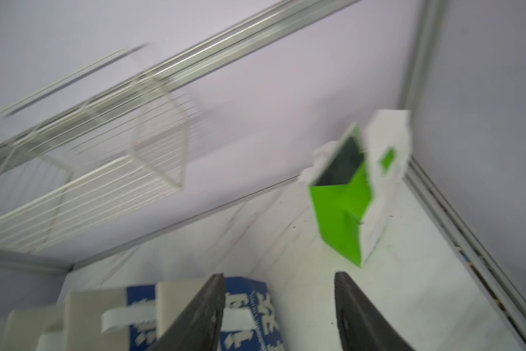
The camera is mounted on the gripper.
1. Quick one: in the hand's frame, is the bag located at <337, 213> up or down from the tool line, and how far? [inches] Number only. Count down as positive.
3.6
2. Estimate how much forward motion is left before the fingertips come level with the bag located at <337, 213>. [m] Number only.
0.172
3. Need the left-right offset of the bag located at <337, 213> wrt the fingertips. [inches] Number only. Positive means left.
-3.4
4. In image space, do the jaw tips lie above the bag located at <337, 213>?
no
